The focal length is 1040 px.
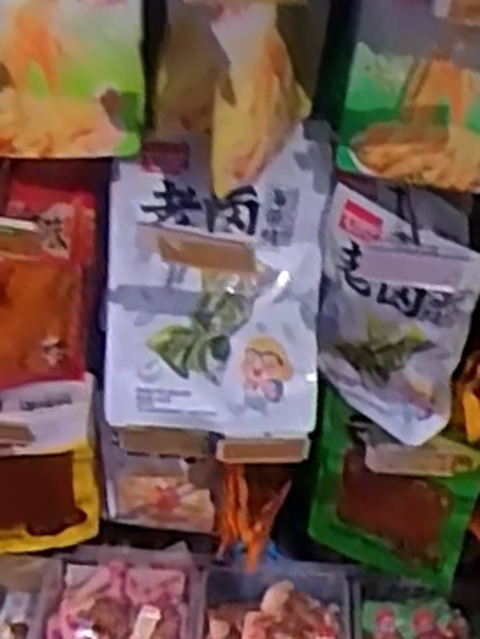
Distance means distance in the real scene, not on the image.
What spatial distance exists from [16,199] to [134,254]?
122 mm

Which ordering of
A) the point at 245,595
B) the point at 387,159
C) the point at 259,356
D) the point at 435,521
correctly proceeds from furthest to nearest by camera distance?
the point at 245,595 → the point at 435,521 → the point at 259,356 → the point at 387,159

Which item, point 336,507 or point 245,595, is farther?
point 245,595

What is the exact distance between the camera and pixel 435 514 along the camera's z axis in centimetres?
116.3

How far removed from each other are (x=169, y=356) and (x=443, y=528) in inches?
15.43

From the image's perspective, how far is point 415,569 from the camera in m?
1.22

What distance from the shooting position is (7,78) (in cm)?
86.7

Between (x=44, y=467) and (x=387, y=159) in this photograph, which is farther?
(x=44, y=467)

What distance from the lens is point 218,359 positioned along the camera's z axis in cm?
99.6

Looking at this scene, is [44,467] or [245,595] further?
[245,595]

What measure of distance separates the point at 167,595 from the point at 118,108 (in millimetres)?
750

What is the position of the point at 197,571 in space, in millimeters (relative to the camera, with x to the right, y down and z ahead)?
(-56, 338, 1408)

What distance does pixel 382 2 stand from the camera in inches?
34.41

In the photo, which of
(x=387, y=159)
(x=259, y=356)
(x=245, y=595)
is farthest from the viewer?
(x=245, y=595)

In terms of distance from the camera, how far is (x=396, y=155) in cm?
90.1

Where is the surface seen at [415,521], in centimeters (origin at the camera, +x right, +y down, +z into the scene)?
(20.0, 22.9, 117.8)

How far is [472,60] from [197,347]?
0.37 m

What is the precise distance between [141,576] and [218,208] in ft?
2.06

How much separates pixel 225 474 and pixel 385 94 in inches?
18.33

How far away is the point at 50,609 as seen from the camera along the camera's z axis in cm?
141.5

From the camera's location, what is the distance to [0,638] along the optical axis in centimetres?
142.1

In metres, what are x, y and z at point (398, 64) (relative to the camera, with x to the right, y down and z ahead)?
(0.135, -0.217, 0.873)

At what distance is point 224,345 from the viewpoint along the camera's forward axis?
3.263 feet
